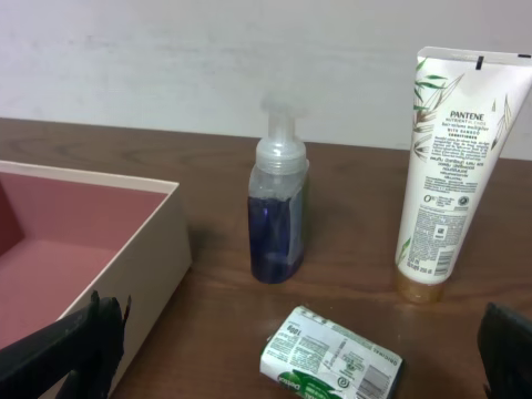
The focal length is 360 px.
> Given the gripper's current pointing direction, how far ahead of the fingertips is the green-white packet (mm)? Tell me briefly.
Looks like 97 millimetres.
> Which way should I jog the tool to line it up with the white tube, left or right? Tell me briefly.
It's right for the white tube.
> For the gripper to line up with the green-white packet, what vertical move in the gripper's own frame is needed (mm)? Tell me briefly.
I'd say 123 millimetres down.
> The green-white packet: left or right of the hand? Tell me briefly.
Right for the green-white packet.
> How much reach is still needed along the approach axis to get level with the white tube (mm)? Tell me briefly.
172 millimetres in the pointing direction.
